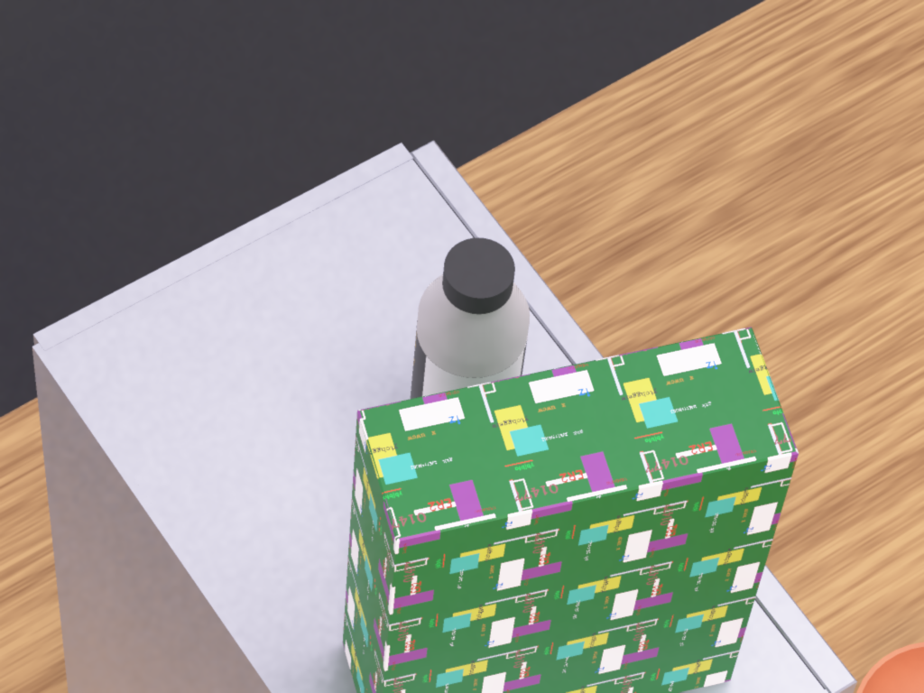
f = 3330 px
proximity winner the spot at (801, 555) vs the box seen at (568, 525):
box seen at (568, 525)
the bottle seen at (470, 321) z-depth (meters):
1.40
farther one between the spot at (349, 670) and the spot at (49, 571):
spot at (49, 571)
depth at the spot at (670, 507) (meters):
1.28
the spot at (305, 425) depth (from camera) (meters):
1.50
